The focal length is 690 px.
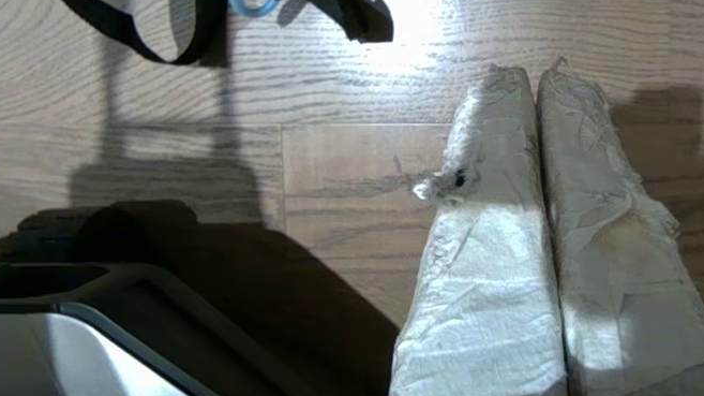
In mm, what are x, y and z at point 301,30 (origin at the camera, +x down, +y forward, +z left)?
(-139, 582, 41)

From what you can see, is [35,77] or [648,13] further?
[35,77]

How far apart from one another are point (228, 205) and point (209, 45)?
0.137 m

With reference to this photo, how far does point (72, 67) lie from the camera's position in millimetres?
631

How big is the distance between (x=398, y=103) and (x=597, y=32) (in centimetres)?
17.5

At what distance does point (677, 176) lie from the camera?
541 mm

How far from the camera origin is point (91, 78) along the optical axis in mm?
629

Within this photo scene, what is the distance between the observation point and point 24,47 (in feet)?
2.087

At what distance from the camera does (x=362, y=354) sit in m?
0.633

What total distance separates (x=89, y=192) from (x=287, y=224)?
0.177m

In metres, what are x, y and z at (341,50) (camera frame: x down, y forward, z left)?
(-0.123, 0.579, 0.008)

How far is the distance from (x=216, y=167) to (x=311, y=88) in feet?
0.354

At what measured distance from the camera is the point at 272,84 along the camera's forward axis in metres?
0.597

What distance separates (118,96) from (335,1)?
208mm

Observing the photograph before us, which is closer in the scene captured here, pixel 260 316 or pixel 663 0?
pixel 663 0

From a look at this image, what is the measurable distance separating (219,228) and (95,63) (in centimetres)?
17.4

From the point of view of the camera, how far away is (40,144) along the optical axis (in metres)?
0.652

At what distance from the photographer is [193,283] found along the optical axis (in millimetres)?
652

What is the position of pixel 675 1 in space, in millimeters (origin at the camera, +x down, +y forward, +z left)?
(-157, 512, -259)

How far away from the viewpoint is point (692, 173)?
53.8 centimetres
